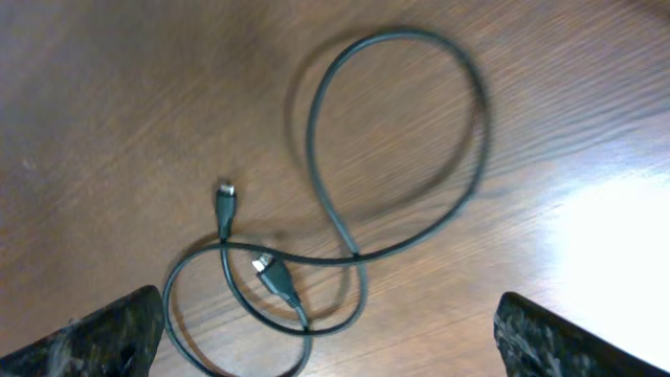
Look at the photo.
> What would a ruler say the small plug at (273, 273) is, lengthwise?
5 cm
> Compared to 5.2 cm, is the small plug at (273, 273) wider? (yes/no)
No
